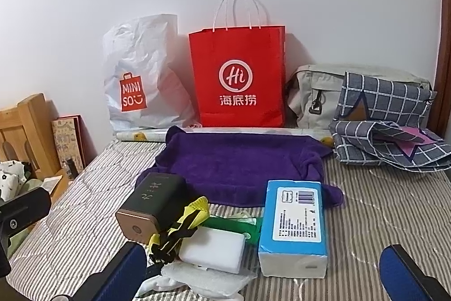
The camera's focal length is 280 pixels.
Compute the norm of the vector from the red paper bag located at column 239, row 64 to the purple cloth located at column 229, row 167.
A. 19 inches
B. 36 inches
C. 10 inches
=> C.
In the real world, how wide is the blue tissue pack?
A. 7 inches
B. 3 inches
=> B.
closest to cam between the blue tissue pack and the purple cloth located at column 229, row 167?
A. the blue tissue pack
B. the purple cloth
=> A.
